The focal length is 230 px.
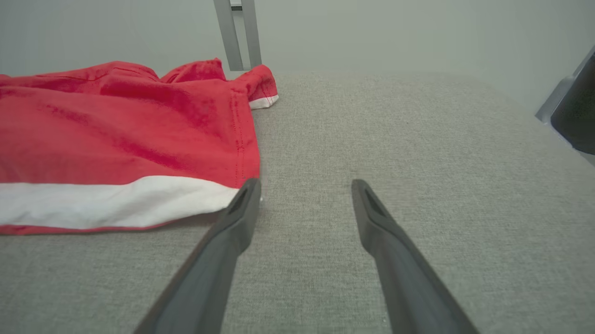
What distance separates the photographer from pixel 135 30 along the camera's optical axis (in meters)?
0.584

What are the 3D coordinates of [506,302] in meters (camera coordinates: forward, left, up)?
(0.123, -0.118, -0.077)

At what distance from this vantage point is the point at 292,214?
164mm

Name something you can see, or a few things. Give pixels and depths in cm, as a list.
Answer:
- garment (121, 134): 18.7 cm

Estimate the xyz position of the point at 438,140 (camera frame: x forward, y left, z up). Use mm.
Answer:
(223, -138, 25)

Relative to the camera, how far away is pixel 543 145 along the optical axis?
8.83 inches

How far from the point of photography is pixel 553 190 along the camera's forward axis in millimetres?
180

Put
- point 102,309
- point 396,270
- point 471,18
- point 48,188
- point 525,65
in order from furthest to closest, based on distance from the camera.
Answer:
1. point 525,65
2. point 471,18
3. point 48,188
4. point 102,309
5. point 396,270

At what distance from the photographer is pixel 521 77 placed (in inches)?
25.78

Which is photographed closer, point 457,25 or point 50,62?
point 457,25

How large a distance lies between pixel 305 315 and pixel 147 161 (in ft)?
0.499

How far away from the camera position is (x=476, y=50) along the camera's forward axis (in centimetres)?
60.5

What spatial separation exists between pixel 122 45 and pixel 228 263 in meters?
0.793

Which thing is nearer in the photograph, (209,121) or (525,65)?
(209,121)

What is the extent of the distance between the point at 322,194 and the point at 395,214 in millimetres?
54

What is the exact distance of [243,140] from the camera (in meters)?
0.205

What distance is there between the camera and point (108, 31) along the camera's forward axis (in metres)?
0.585

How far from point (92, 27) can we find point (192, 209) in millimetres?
754
